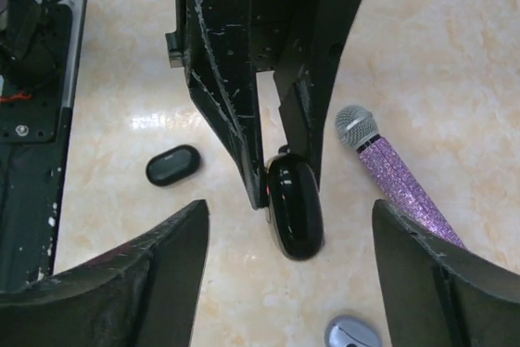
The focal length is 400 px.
Query: Which direction and how far sideways to align the fingertips with the purple glitter microphone @ 357,127? Tell me briefly.
Result: For the purple glitter microphone @ 357,127: 7.0 centimetres to the right.
Query: What advance is still needed to bring the fingertips level with the glossy black oval charging case @ 294,199? Tell me briefly.
Result: Approx. 2.2 centimetres.
Query: How far forward, along the gripper's axis, is the purple glitter microphone @ 357,127 from the tips of the jaws? Tell me briefly.
Result: About 24.9 centimetres.
